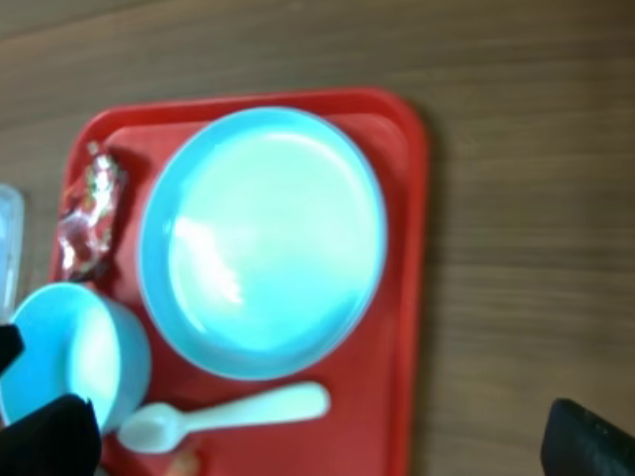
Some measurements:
(1) What is the Euclidean distance between the spot at pixel column 630, row 443 and the spot at pixel column 315, row 217 (mm)? No need to be exact.
Solution: about 296mm
(2) For the spot at pixel column 374, row 76 and the spot at pixel column 164, row 25, which is farther from the camera?
Solution: the spot at pixel column 164, row 25
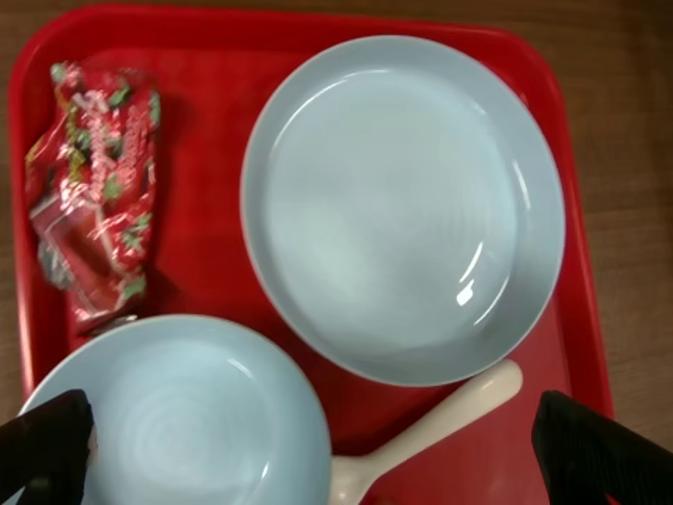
(3) What is the Euclidean distance between the spot at pixel column 279, row 365 and the spot at pixel column 37, row 190 (mm)? No need to be exact.
Solution: about 128mm
(4) For the spot at pixel column 59, row 382 and the spot at pixel column 187, row 422, which is farther from the camera?
Solution: the spot at pixel column 187, row 422
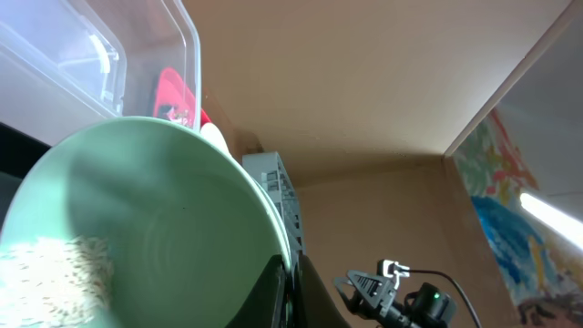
(5) What is the Euclidean distance between the spot at pixel column 396, row 183 and the spot at pixel column 318, row 63 (mm)? No need to be exact.
Solution: about 788mm
(6) For the spot at pixel column 521, row 171 and the spot at pixel column 318, row 63, which is farther from the camera?
Solution: the spot at pixel column 521, row 171
